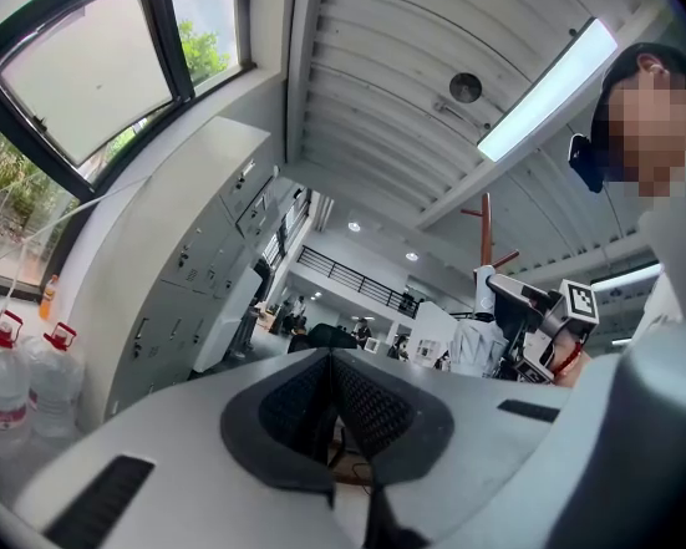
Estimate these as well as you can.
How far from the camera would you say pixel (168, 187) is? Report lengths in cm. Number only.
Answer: 61.9
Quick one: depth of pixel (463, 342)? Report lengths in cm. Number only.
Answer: 26.6
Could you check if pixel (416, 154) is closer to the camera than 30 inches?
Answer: no
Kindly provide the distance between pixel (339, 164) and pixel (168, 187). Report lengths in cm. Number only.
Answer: 198.5
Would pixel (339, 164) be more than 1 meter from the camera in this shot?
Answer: yes
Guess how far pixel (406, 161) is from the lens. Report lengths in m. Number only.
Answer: 1.759
